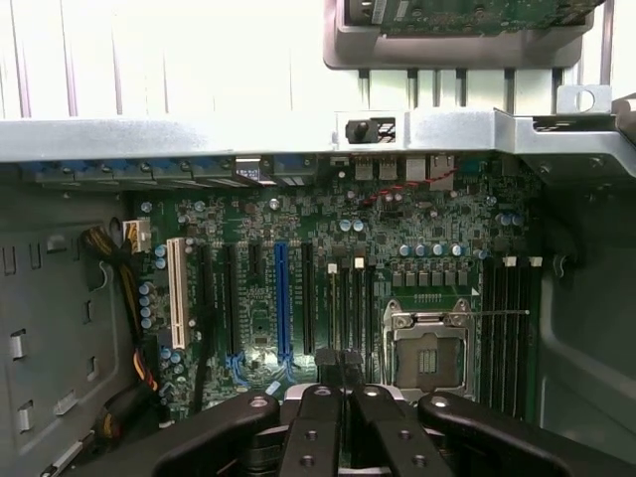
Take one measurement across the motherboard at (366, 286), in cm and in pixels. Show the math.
Physical span: about 31.0 cm
Opposite edges: (139, 291), (526, 283)
Apparent span = sqrt((526 - 139)^2 + (291 - 283)^2) = 387 px
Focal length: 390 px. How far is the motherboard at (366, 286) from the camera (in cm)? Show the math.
Depth = focal length * physical span / apparent span = 390 * 31.0 / 387 = 31.2 cm
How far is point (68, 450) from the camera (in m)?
0.233
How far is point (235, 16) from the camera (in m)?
0.314
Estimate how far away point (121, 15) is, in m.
0.312
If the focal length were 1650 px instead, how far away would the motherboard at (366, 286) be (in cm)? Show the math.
Depth = focal length * physical span / apparent span = 1650 * 31.0 / 387 = 132.2 cm
